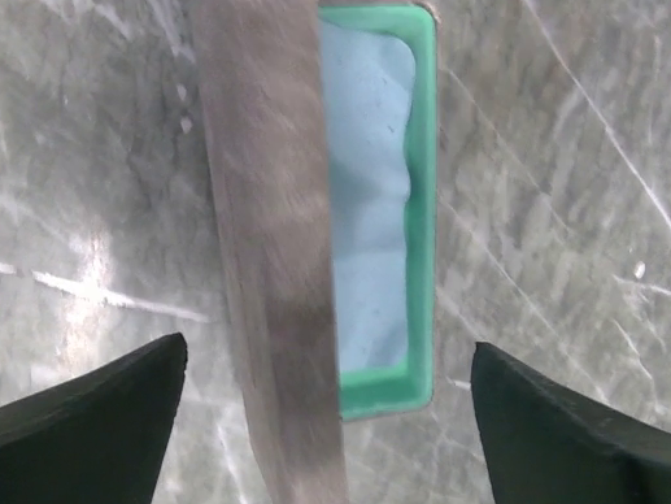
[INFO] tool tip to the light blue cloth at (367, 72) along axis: 10.0 cm.
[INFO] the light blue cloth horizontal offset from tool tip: Right: 1.2 cm.
